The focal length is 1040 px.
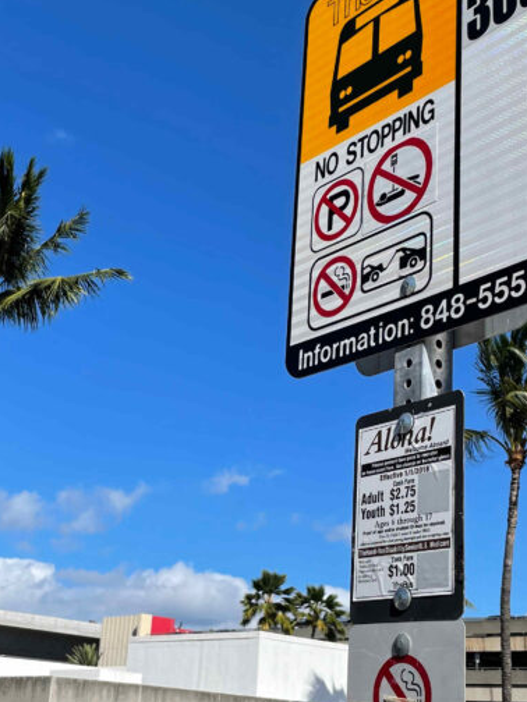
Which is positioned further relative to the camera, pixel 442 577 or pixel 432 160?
pixel 432 160

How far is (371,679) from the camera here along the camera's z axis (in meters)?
2.81

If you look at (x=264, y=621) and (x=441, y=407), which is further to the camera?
(x=264, y=621)

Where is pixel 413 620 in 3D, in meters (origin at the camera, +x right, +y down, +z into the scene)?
(0.40, 0.71, 2.72)

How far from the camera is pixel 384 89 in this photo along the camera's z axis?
11.9 ft

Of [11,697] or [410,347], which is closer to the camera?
[410,347]

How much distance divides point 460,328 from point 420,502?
1.77ft

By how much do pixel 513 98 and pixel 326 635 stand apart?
6169 cm

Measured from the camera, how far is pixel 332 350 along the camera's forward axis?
348cm

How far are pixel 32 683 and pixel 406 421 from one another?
2304 cm

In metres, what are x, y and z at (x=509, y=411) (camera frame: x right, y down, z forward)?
(7.10, 1.76, 30.01)

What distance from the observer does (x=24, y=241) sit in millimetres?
25055

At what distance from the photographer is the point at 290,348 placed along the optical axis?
3696 millimetres

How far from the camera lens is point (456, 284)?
3.06 metres

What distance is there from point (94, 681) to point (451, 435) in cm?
2310

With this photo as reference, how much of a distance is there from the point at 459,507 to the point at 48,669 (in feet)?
125

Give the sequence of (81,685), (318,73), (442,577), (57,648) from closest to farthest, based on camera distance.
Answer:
(442,577), (318,73), (81,685), (57,648)

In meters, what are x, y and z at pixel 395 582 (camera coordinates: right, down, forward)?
(0.36, 0.64, 2.83)

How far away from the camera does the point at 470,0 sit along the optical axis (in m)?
3.40

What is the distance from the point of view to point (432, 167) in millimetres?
3305

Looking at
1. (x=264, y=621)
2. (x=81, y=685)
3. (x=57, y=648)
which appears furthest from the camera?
(x=57, y=648)

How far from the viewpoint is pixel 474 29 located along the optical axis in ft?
10.9

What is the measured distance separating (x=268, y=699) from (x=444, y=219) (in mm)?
26261
